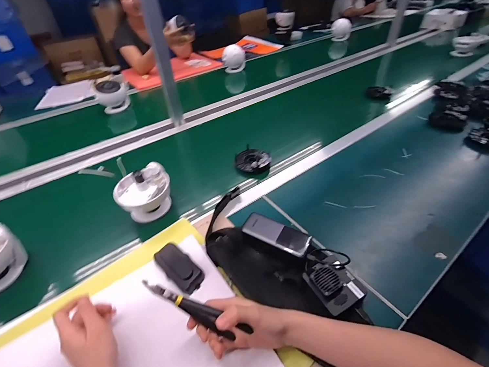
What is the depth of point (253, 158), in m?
0.70
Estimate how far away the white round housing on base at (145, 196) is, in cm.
58.0
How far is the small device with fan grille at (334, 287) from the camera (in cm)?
40.0
